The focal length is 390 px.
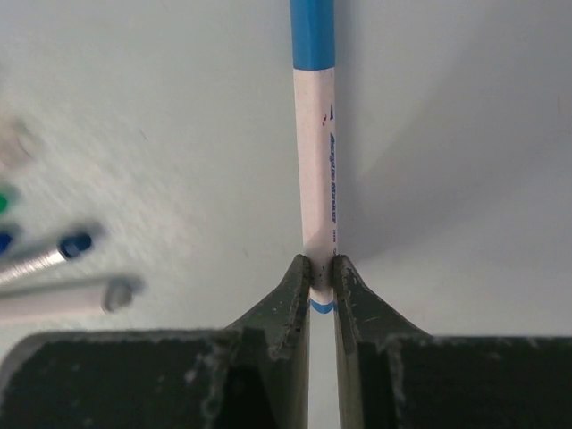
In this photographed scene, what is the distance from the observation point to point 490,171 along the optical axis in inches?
4.92

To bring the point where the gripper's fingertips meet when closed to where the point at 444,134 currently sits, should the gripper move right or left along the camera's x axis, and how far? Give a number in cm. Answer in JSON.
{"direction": "right", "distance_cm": 3.8}

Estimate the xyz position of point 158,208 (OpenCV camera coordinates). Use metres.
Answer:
(-0.048, -0.002, 0.153)

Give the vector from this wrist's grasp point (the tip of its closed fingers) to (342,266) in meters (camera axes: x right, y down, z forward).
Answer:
(0.004, -0.001, -0.026)

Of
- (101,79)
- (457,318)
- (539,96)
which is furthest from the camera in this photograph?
(457,318)

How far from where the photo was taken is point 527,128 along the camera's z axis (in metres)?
0.116

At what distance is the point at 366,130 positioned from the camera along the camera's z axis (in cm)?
12.5

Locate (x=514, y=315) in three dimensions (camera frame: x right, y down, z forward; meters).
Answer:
(0.096, 0.042, 0.152)

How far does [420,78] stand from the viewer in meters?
0.115

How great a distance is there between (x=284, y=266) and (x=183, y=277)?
4.4 centimetres

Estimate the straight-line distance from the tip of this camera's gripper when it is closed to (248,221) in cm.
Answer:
3.2

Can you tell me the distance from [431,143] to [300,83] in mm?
48

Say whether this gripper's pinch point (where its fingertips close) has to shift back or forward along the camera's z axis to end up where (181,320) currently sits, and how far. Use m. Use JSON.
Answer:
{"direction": "forward", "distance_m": 0.031}

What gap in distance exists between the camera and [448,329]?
0.160 metres

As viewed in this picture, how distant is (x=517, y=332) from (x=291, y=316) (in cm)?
12.3

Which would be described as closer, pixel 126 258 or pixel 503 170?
pixel 503 170

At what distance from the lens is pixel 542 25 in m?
0.102

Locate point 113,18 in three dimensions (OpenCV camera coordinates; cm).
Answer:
(-5.2, -6.0, 12.2)

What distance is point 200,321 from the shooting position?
179 mm

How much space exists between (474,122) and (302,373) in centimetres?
9.3

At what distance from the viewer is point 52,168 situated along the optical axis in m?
0.151

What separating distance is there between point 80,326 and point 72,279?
0.028 metres

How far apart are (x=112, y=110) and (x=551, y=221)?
0.523ft

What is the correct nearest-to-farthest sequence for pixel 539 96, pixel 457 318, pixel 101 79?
pixel 539 96 → pixel 101 79 → pixel 457 318

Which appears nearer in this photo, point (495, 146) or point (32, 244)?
point (495, 146)

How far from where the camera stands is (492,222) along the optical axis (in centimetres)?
13.3
